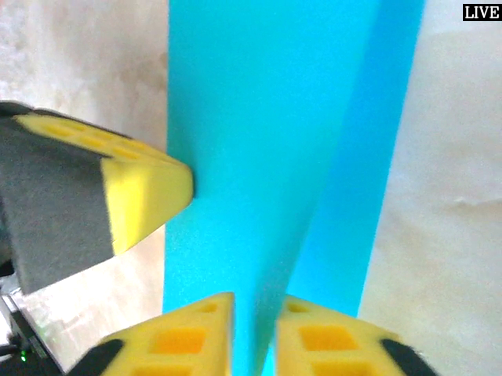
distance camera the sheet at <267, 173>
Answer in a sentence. The depth of the sheet at <267, 173> is 106 millimetres.
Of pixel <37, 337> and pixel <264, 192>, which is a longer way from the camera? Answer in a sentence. Given pixel <37, 337> and pixel <264, 192>, the farther one from the lens is pixel <37, 337>.
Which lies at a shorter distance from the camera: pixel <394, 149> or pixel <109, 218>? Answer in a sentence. Between pixel <394, 149> and pixel <109, 218>, the one closer to the camera is pixel <394, 149>.
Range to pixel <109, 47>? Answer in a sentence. The estimated depth of pixel <109, 47> from the camera is 164 millimetres.
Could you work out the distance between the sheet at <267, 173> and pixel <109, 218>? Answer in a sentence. The vector from the sheet at <267, 173> to pixel <109, 218> has a length of 55 millimetres.
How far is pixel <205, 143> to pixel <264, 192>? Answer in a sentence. The distance of pixel <205, 143> from pixel <264, 192> is about 34 millimetres.
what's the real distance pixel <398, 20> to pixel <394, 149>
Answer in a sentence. Measured point to point, pixel <398, 20> and pixel <394, 149> are 31 millimetres apart.
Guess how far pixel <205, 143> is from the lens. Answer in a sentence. The range from the camera to pixel <205, 143> is 124 millimetres.
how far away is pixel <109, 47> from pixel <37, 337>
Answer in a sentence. The actual distance between pixel <37, 337> and pixel <109, 47> is close to 369 millimetres.
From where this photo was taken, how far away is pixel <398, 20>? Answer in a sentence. In this image, the depth of pixel <398, 20> is roughly 74 millimetres.
